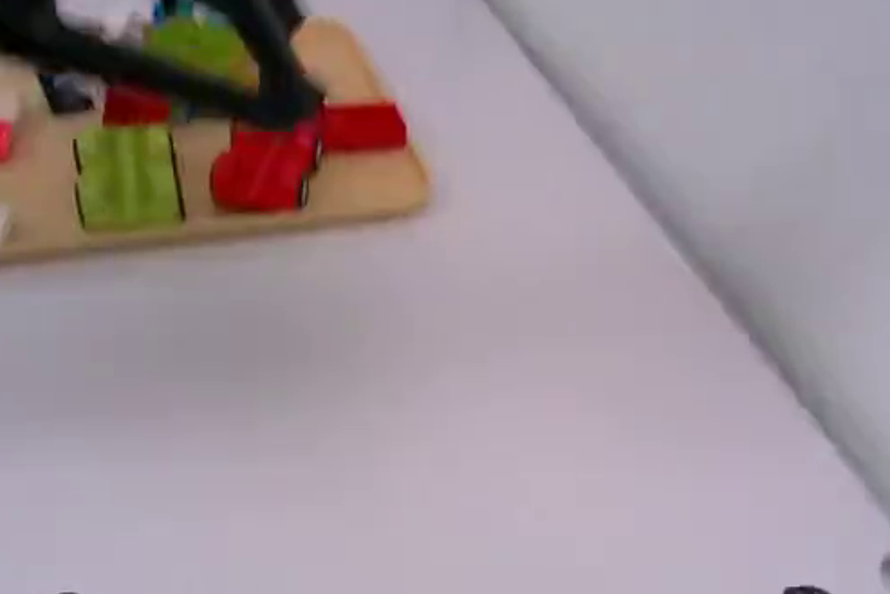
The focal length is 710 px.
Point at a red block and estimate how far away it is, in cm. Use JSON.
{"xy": [352, 127], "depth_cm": 52.1}
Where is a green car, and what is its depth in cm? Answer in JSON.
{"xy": [129, 190], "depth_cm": 43.9}
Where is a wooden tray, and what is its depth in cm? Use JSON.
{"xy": [356, 190], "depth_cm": 50.6}
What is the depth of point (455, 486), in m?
0.37
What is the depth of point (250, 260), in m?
0.45
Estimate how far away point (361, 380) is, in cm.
40.4
